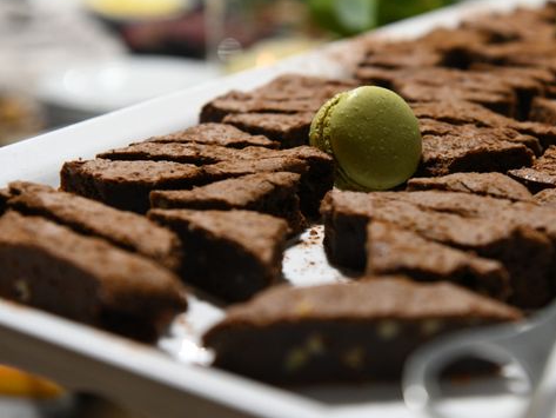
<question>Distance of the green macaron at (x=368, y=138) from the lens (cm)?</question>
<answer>48.7 cm</answer>
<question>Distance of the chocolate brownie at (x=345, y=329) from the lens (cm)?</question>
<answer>39.2 cm</answer>
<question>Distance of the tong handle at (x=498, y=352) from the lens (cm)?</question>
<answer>37.3 cm</answer>
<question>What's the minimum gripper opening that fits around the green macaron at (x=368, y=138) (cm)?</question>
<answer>3.9 cm</answer>
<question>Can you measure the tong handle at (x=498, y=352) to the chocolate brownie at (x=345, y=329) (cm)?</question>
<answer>4.5 cm</answer>
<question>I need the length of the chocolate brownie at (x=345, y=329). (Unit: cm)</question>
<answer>8.7 cm</answer>
